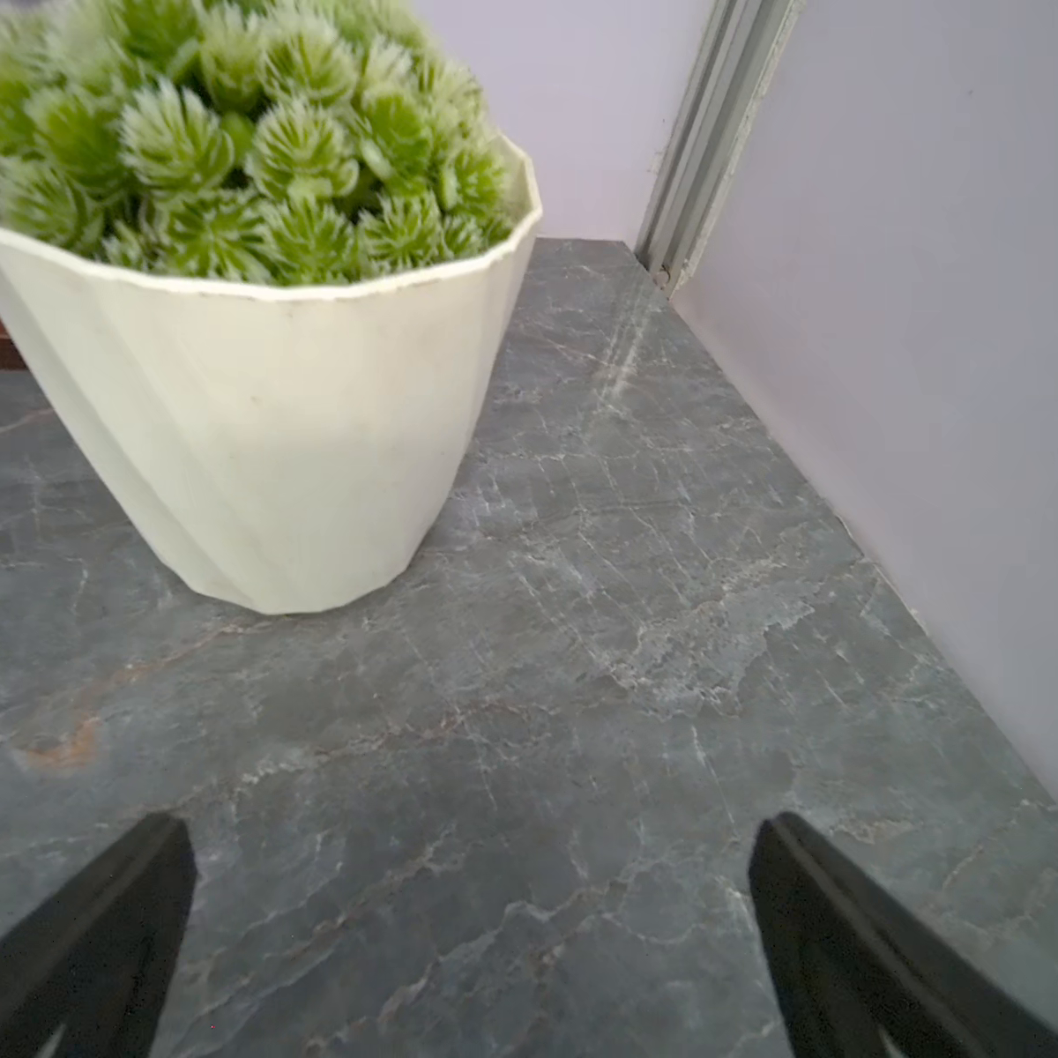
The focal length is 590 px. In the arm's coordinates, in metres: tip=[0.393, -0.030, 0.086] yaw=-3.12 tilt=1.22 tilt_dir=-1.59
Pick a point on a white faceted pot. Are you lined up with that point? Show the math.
White faceted pot: at (257, 412)
Where the gripper would land, going straight down: (421, 954)
Offset right in the picture ≈ -0.047 m
Offset up in the picture ≈ 0.068 m
Picture right, in the arm's axes = (cos(yaw), sin(yaw)) = (cos(-3.12), sin(-3.12)) = (-1.000, -0.022)
Picture up, in the arm's axes = (-sin(yaw), cos(yaw)) = (0.022, -1.000)
Move = offset right × picture right + offset up × picture up = -0.047 × (-1.000, -0.022) + 0.068 × (0.022, -1.000) = (0.048, -0.067) m
New position = tip + move = (0.393, -0.030) + (0.048, -0.067) = (0.441, -0.097) m
Length of the move = √(0.048² + (-0.067)²) = 0.082 m
Lined up (within 0.02 m)? 0.082 ≥ 0.02, so no
